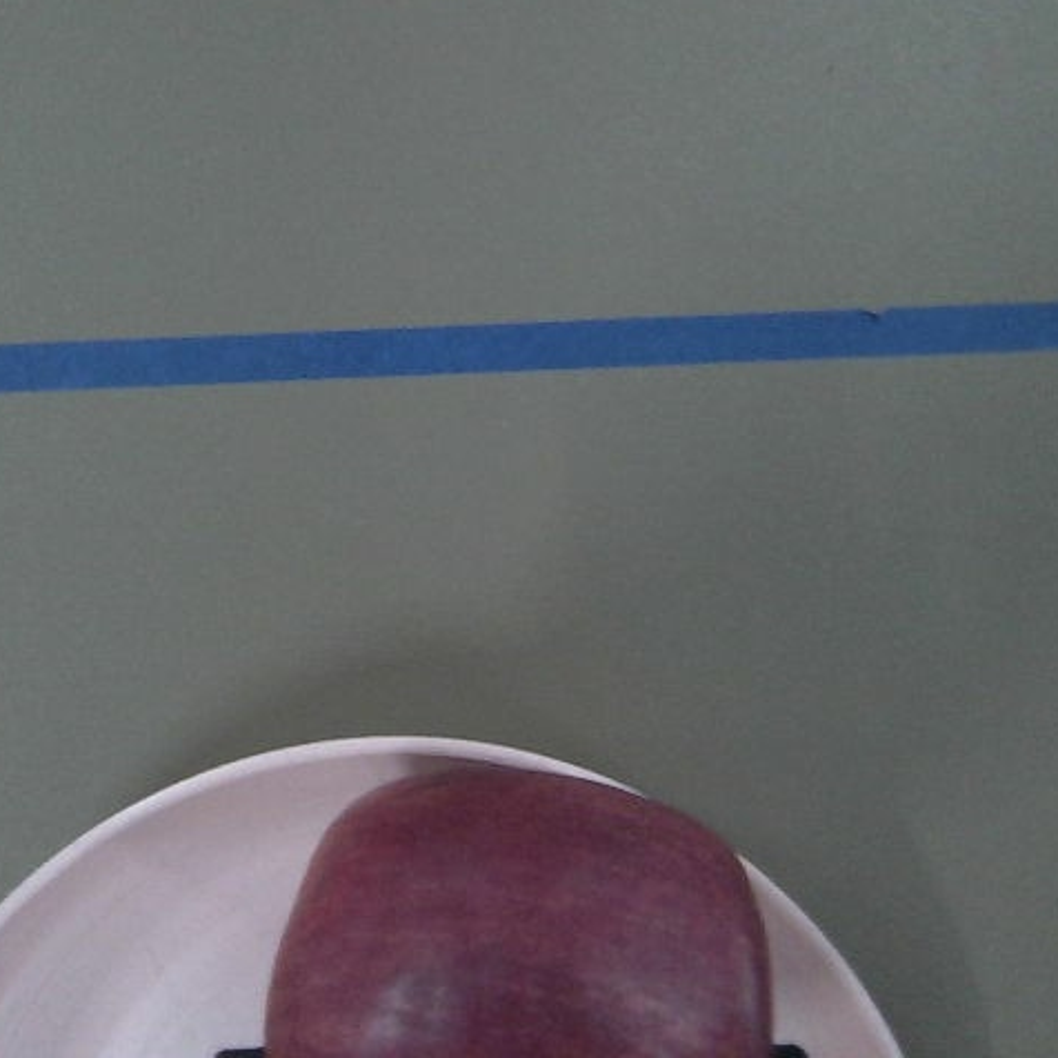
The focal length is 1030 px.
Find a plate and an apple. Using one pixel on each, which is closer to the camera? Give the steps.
Plate: at (132, 947), depth ~ 20.4 cm
Apple: at (492, 912), depth ~ 15.4 cm
Compare the depths: 15.4 < 20.4
Closer to the camera: apple
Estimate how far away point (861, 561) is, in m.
0.215
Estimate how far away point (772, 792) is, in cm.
21.5
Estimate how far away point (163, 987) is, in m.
0.206
